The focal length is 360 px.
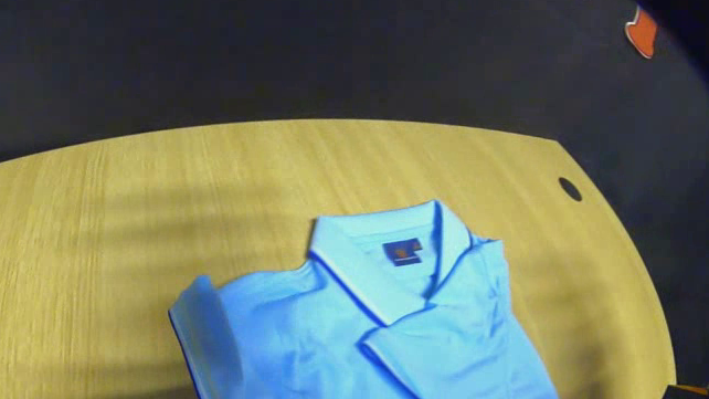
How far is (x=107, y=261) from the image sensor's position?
9.93 inches

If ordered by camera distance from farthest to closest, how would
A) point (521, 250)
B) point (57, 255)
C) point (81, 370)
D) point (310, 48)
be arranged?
point (521, 250) > point (310, 48) > point (57, 255) > point (81, 370)

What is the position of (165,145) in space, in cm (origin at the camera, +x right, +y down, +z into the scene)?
(-21.5, -8.3, 37.3)

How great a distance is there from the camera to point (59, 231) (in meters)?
0.26

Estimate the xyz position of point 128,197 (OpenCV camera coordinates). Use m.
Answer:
(-0.227, -0.012, 0.309)

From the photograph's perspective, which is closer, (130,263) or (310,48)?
(130,263)

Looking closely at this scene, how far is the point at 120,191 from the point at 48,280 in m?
0.13

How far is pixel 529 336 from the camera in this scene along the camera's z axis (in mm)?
328

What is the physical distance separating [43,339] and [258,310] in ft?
0.62

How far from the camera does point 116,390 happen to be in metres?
0.18

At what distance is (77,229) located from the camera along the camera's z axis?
0.27 metres

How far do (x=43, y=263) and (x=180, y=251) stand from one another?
139 millimetres

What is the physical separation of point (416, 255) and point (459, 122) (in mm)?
305

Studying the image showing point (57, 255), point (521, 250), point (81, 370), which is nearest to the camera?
point (81, 370)

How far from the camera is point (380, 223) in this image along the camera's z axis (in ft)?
1.18

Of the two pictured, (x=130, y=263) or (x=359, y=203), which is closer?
(x=130, y=263)

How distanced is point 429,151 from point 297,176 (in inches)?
8.28

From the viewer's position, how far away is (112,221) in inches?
11.14

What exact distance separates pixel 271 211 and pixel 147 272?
0.14 meters

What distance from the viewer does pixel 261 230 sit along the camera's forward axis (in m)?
0.32

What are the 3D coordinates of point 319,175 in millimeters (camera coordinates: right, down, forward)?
(-38, -31, 402)

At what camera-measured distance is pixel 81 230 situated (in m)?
0.27

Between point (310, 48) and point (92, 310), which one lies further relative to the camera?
point (310, 48)
